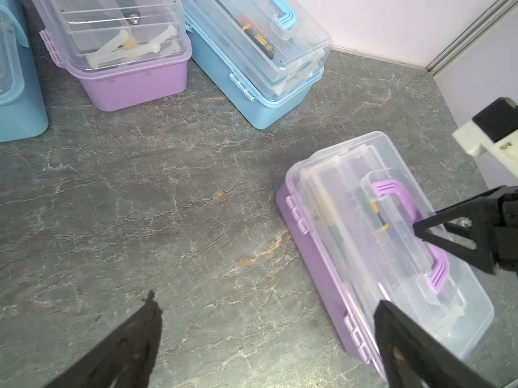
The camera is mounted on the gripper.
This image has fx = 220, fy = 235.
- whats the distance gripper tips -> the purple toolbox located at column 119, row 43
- 316 mm
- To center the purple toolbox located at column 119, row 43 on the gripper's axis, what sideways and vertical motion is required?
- Left by 168 mm, then up by 118 mm
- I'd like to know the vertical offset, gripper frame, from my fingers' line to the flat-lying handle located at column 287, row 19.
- Up by 161 mm
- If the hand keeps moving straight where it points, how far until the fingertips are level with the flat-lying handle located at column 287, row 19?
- 367 mm
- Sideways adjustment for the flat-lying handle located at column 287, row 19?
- Right by 41 mm
